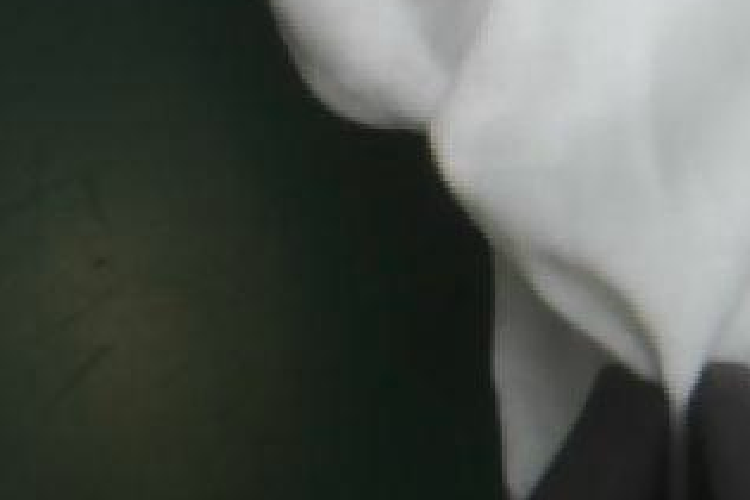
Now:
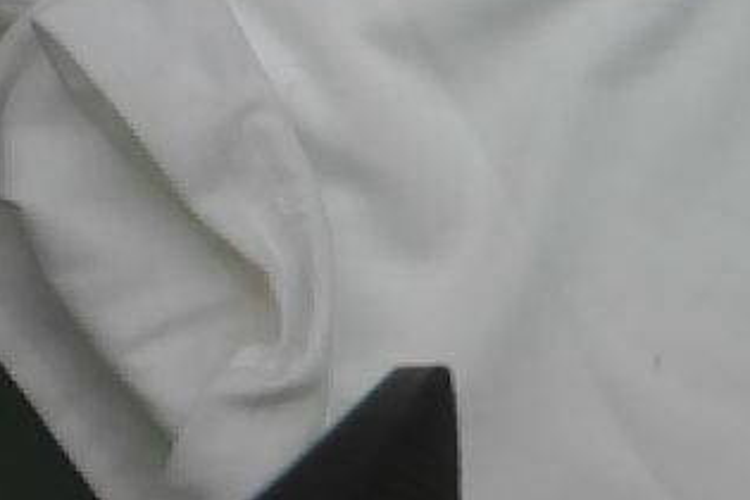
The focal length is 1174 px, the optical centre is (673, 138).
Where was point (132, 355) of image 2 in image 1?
out of view
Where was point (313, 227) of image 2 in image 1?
out of view
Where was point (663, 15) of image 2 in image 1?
out of view
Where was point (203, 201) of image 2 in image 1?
out of view
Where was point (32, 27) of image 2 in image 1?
out of view
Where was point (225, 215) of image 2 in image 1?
out of view
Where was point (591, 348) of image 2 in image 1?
out of view
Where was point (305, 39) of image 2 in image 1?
out of view
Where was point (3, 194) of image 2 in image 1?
out of view
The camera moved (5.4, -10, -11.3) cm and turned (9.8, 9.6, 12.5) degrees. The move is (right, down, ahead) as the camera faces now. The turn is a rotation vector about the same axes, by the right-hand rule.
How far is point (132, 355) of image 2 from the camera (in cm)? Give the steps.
Match in image 1: out of view, so can't triangulate
Depth ≈ 27.0 cm
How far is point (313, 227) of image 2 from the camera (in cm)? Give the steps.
Match in image 1: out of view, so can't triangulate
Depth ≈ 28.7 cm
